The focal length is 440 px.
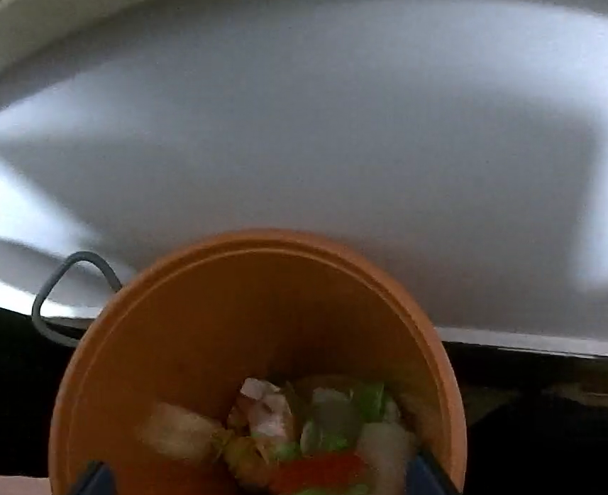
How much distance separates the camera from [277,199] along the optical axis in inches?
8.30

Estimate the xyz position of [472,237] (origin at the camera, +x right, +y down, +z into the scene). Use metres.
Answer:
(0.086, -0.008, 0.213)

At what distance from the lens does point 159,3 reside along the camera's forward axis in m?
0.10

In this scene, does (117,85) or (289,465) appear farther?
(289,465)

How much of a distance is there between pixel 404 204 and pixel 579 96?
0.327 feet

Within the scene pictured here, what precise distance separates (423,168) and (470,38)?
0.07m

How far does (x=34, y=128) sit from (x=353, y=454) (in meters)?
0.28

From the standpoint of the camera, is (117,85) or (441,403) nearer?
(117,85)

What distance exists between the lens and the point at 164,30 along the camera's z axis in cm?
11.6

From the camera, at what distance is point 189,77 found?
13.8 centimetres

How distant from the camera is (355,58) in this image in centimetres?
12.5

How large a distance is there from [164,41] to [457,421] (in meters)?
0.18

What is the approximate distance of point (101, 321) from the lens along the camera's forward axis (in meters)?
0.24

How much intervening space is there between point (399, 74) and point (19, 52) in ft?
0.37

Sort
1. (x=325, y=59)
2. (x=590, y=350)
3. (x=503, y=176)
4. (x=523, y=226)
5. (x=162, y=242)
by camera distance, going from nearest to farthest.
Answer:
(x=325, y=59)
(x=503, y=176)
(x=523, y=226)
(x=162, y=242)
(x=590, y=350)

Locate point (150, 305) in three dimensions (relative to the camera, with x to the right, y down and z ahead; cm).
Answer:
(-9.6, 3.4, 26.0)

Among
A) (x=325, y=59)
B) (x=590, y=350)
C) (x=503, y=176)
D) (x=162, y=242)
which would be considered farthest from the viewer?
(x=590, y=350)

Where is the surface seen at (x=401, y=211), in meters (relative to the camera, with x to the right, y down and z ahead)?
(0.046, -0.018, 0.205)

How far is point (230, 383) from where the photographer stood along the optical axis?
1.238 ft

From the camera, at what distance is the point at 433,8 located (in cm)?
10.0

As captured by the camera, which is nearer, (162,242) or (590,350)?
(162,242)

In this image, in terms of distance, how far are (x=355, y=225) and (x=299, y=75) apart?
0.333 feet

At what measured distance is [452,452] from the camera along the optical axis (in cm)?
16.0
